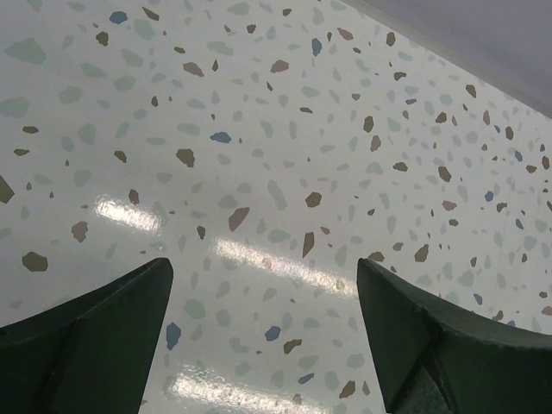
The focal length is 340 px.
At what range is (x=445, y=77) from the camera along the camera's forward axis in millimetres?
421

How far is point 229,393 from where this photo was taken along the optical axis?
29.2 centimetres

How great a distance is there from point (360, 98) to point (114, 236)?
0.290m

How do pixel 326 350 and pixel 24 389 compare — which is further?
pixel 326 350

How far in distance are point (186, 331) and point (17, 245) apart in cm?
15.0

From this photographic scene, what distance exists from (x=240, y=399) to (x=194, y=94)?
283 mm

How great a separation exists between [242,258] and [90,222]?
0.133 meters

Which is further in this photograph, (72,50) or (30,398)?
(72,50)

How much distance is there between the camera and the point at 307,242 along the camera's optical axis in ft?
1.096

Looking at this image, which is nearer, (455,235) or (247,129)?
(247,129)

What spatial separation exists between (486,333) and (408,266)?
0.312 meters

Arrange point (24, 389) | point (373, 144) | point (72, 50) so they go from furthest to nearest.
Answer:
point (373, 144), point (72, 50), point (24, 389)

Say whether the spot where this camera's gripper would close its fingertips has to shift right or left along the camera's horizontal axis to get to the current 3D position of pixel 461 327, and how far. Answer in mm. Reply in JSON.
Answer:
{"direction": "right", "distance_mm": 49}

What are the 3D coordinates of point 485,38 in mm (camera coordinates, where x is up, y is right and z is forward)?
(218, 259, 422)

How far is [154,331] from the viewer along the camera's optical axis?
0.127 m

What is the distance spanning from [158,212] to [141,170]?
41mm

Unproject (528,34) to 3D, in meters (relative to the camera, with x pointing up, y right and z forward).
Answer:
(0.212, 0.298, 0.403)

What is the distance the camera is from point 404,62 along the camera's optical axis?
1.329 ft

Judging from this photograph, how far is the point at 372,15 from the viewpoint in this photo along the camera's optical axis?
0.401 metres

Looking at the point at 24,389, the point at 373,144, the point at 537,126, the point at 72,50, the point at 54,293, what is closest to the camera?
the point at 24,389

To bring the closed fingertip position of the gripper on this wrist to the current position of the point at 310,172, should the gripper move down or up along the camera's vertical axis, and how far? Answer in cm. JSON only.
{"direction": "up", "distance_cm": 6.2}

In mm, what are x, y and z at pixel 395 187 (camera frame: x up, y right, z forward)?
(25, 127, 374)

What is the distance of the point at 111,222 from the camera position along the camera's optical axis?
0.931 feet

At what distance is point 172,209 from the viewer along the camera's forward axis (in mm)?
301

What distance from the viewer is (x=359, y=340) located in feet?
1.100

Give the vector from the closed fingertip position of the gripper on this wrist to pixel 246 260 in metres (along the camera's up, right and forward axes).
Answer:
(-0.023, -0.025, 0.165)

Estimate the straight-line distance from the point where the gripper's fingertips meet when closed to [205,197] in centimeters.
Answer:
17.8
